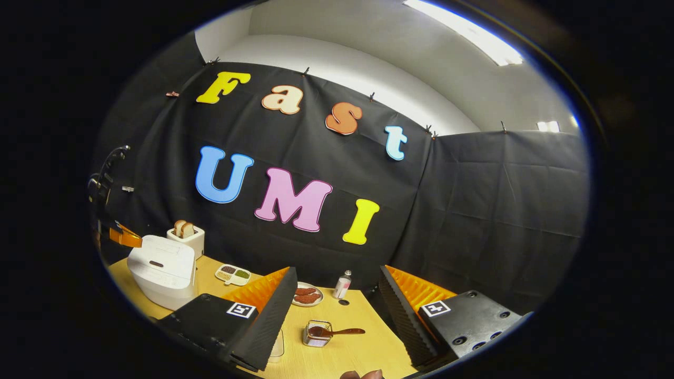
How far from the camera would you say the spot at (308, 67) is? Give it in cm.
Approximately 95.5 cm.
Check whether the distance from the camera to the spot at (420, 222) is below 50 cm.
No.
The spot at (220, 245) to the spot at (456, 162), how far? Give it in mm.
They're about 1652 mm apart.
